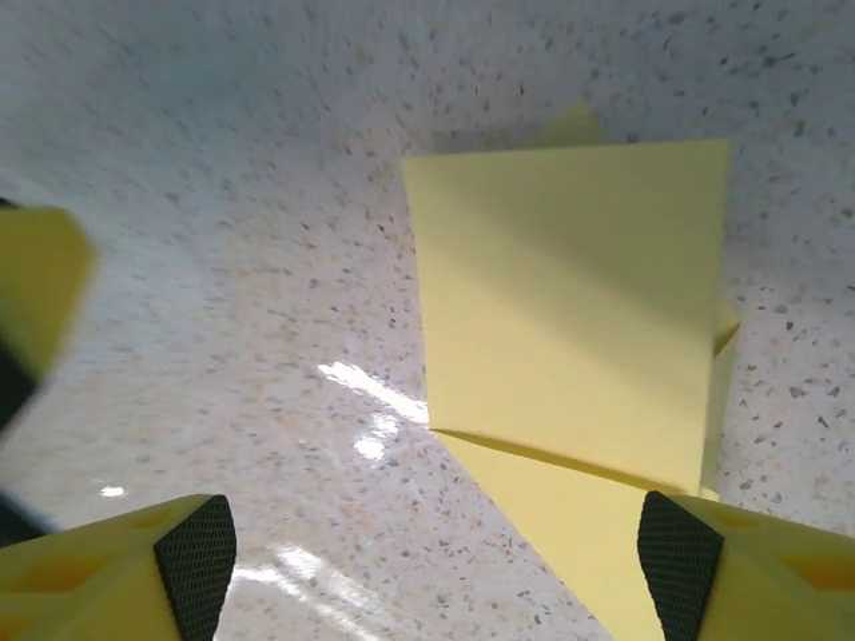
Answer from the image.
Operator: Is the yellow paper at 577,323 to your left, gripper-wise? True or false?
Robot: false
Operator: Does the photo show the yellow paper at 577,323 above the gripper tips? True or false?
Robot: true
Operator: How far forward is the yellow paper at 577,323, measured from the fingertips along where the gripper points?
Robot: 8.1 centimeters
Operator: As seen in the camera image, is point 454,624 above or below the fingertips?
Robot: below
